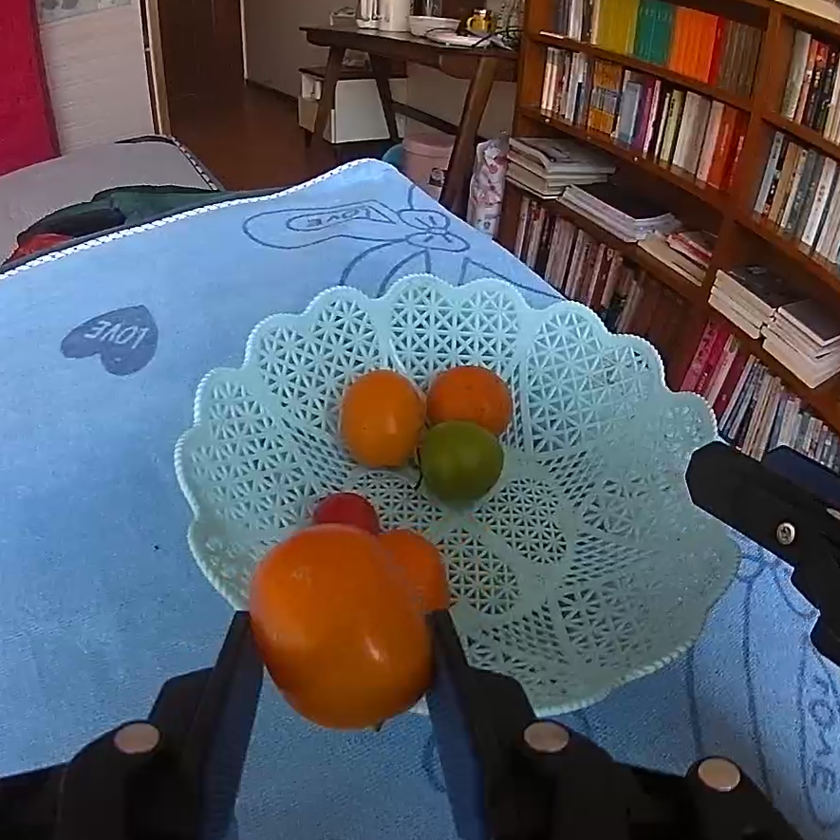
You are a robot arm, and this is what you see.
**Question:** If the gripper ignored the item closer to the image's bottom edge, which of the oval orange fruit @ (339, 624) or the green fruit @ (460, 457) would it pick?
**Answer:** the green fruit

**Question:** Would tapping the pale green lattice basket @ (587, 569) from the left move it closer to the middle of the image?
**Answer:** no

